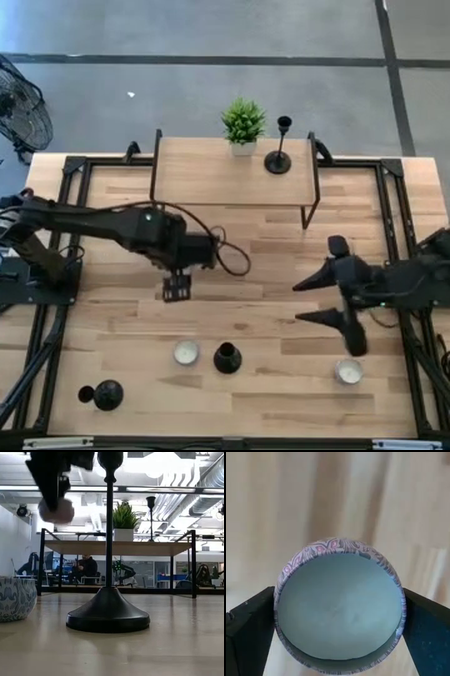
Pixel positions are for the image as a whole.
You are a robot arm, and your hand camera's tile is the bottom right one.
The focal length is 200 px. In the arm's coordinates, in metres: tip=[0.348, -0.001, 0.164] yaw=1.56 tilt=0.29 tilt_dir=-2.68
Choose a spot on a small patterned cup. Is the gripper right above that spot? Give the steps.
Small patterned cup: pixel (339, 604)
Spot straight below the gripper: (336, 601)
Error right in the image: about 0.002 m
Error up in the image: about 0.002 m
Image right, in the arm's axes = (cos(yaw), sin(yaw)) = (cos(1.56), sin(1.56)) = (0.011, 1.000)
Image up, in the arm's axes = (-sin(yaw), cos(yaw)) = (-1.000, 0.011)
Move = error right * image right + error up * image up = 0.002 * (0.011, 1.000) + 0.002 * (-1.000, 0.011) = (-0.002, 0.002) m
New position = tip + move = (0.348, -0.001) + (-0.002, 0.002) = (0.346, 0.001) m
Distance to move = sqrt((-0.002)^2 + 0.002^2) = 0.003 m
Lined up (within 0.02 m)? 0.003 < 0.02, so yes
